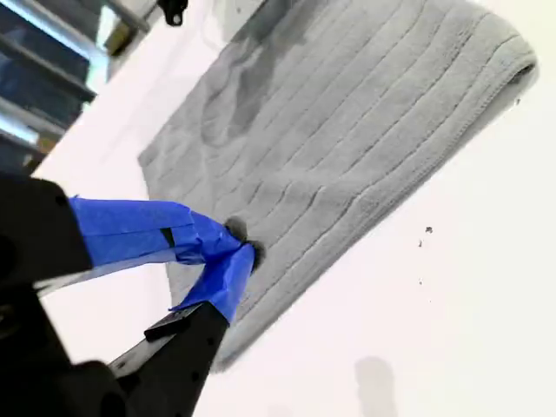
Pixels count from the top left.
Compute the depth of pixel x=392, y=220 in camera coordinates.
206 millimeters
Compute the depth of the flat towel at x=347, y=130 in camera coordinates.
237 millimeters
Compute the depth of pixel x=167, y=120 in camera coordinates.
410 millimeters
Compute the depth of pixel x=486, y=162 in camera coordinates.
183 millimeters
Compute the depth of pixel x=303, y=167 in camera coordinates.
251 millimeters
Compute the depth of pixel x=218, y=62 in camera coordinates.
372 millimeters
